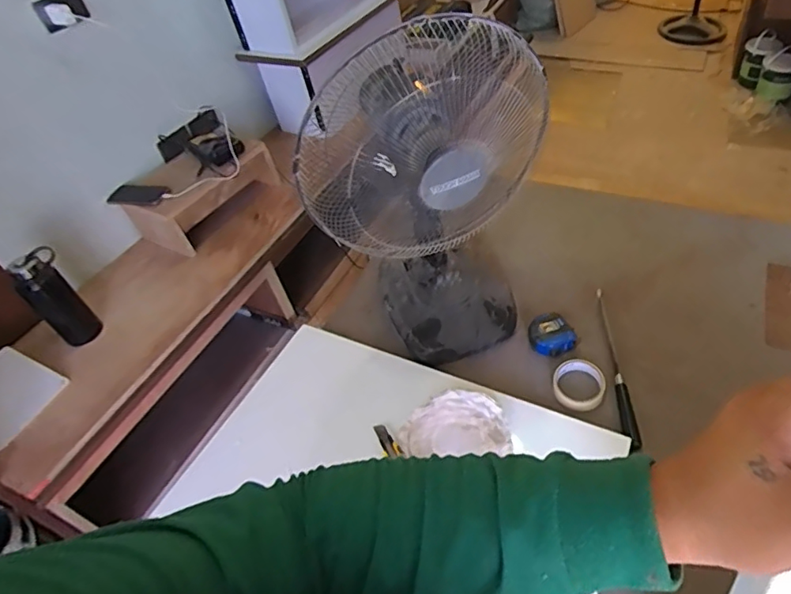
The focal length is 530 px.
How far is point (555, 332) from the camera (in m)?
0.981
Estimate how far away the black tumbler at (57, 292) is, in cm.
139.3
